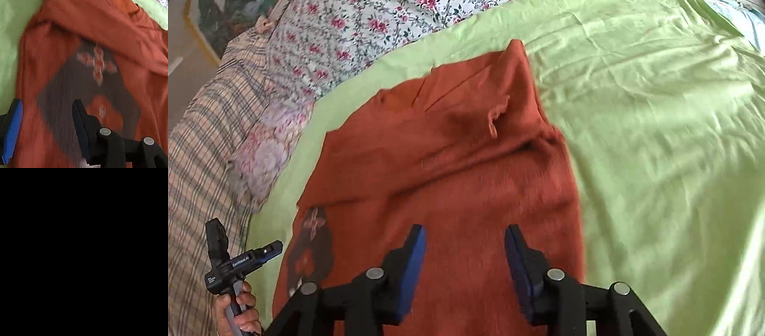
The z-distance from the camera to the rust-orange T-shirt at 99,36 is 244 millimetres.
Pixel 81,31 and the rust-orange T-shirt at 99,36 sit about 38 millimetres from each other.
The z-distance from the camera to pixel 45,81 is 161 millimetres.
Of pixel 164,83 and pixel 81,31, the shallower in depth is pixel 81,31.
Pixel 156,94 sits 307 millimetres from the camera.
distance from pixel 153,94 to pixel 146,37 is roughly 152 millimetres
Pixel 146,37 appears at a camera distance of 360 millimetres.
